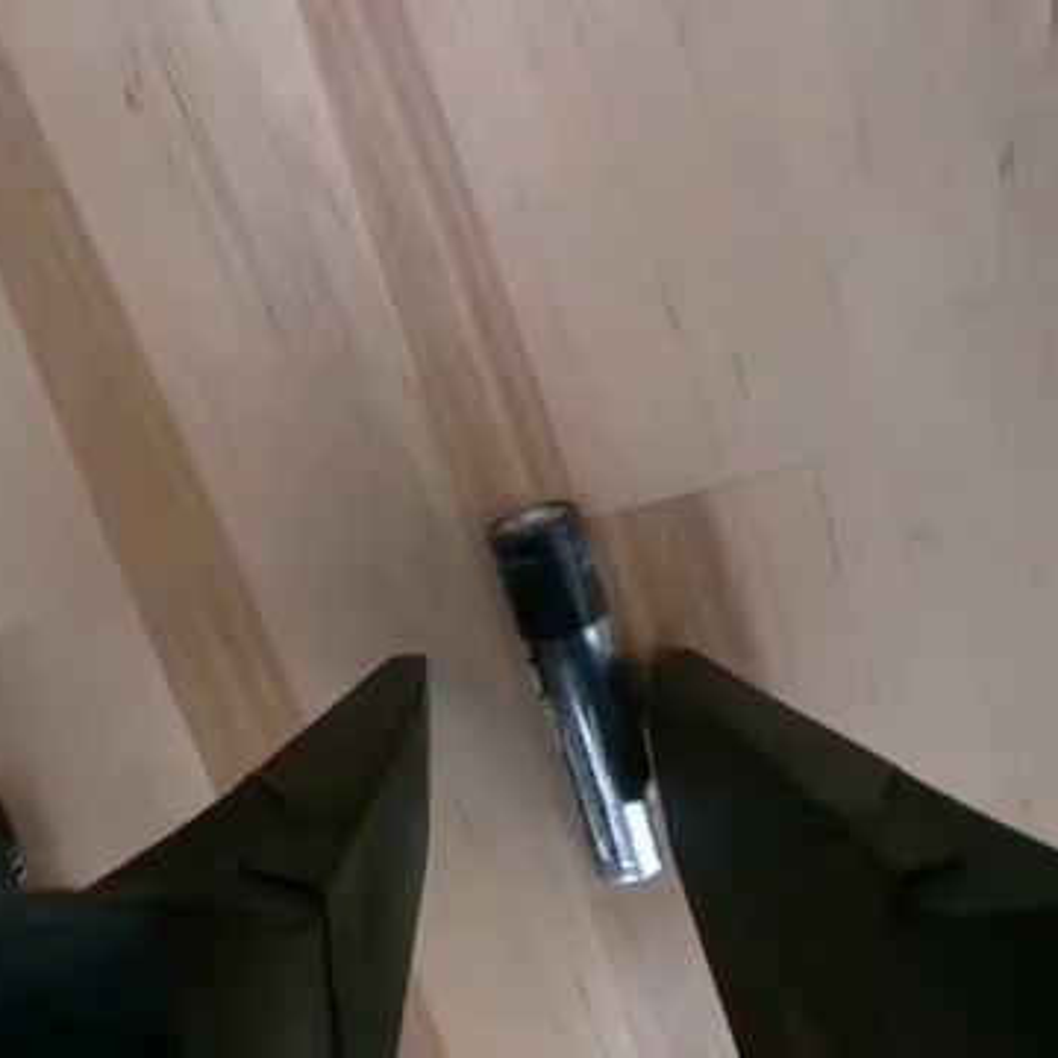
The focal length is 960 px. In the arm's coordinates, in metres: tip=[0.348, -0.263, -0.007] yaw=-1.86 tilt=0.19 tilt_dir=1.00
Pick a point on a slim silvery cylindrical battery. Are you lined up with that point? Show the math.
Slim silvery cylindrical battery: pixel (539, 542)
Going straight down, the gripper lands at: (553, 692)
Error right in the picture ≈ -0.002 m
Error up in the picture ≈ 0.019 m
Picture right, in the arm's axes = (cos(yaw), sin(yaw)) = (cos(-1.86), sin(-1.86)) = (-0.285, -0.958)
Picture up, in the arm's axes = (-sin(yaw), cos(yaw)) = (0.958, -0.285)
Move = error right × picture right + error up × picture up = -0.002 × (-0.285, -0.958) + 0.019 × (0.958, -0.285) = (0.019, -0.003) m
New position = tip + move = (0.348, -0.263) + (0.019, -0.003) = (0.367, -0.266) m
Length of the move = √(0.019² + (-0.003)²) = 0.019 m
Lined up (within 0.02 m)? 0.019 < 0.02, so yes
